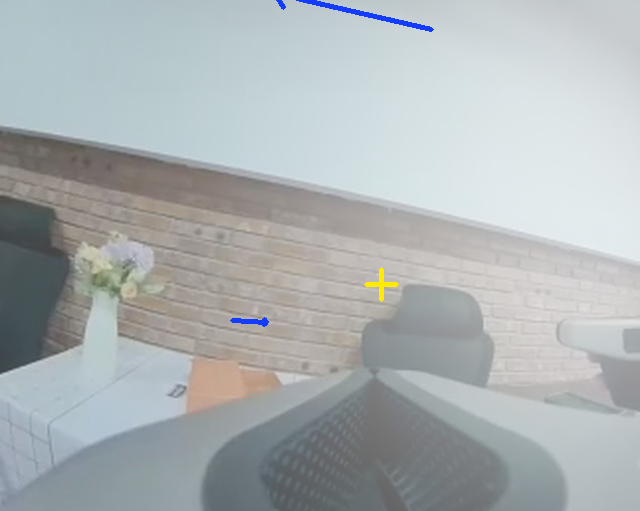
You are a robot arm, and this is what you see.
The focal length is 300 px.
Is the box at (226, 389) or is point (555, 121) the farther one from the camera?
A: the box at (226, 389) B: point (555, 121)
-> B
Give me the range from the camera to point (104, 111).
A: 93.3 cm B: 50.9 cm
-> A
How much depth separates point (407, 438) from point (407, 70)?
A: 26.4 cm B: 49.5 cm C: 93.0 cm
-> C
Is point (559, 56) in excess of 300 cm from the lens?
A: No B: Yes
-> A
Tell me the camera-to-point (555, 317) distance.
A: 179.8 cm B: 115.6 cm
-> B
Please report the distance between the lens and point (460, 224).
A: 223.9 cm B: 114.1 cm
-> B
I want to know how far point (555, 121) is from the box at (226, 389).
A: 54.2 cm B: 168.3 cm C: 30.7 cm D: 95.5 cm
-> B
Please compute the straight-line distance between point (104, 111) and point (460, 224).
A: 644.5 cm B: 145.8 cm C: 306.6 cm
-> B
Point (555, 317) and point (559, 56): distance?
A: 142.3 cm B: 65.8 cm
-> A
